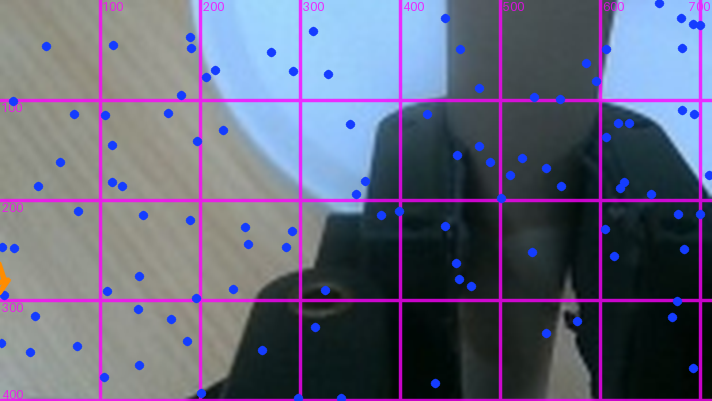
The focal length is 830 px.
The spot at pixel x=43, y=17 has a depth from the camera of 265 mm.
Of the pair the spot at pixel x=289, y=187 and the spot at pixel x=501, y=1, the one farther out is the spot at pixel x=289, y=187.
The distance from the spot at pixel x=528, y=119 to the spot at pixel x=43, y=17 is 222 mm.
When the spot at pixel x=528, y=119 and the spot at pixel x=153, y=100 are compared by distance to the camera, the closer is the spot at pixel x=528, y=119.
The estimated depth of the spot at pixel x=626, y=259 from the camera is 76 mm.
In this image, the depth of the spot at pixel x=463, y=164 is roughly 89 mm.
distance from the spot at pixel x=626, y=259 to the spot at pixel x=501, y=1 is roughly 27 mm
